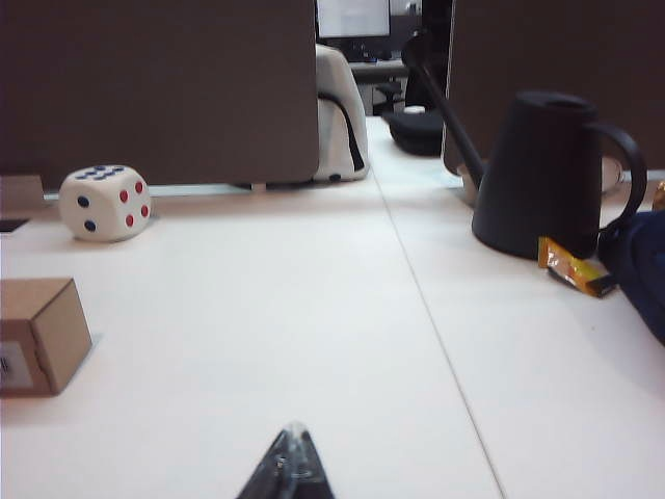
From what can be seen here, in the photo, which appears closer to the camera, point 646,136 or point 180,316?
point 180,316

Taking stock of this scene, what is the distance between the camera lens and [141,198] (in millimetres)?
631

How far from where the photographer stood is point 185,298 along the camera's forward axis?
0.47 meters

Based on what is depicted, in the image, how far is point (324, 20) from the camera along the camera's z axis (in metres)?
3.05

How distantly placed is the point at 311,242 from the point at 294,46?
28.8cm

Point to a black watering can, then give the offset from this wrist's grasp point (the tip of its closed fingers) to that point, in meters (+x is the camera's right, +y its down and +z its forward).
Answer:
[546, 177], offset (0.230, -0.113, 0.409)

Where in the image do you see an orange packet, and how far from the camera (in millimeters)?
[572,268], 485 millimeters

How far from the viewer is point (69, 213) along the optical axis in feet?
1.95

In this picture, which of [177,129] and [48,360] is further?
[177,129]

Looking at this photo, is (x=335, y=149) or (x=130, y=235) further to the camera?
(x=335, y=149)

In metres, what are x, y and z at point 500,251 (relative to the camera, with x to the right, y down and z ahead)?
(0.190, 0.003, 0.556)

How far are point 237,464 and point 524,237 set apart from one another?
15.30 inches

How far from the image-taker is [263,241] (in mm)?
598

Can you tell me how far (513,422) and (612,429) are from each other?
62 millimetres

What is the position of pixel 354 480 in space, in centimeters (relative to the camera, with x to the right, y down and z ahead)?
(1.0, 13.6, 27.7)

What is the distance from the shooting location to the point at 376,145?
1.07 m

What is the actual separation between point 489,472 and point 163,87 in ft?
2.09

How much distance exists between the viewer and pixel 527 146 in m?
0.51

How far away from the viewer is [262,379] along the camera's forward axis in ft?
1.18
